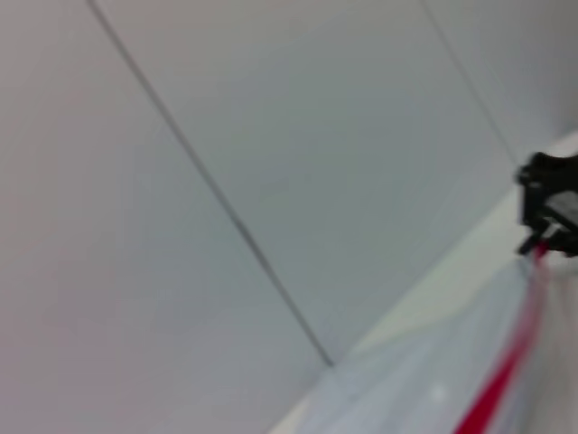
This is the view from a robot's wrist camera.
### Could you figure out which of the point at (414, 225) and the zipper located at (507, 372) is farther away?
The point at (414, 225)

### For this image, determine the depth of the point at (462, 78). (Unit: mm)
665 millimetres

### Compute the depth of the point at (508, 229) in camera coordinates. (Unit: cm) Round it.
58 centimetres

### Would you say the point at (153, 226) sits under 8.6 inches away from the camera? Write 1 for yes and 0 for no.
0

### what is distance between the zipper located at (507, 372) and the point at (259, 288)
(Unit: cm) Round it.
21 centimetres

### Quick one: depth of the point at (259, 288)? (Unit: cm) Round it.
48 centimetres

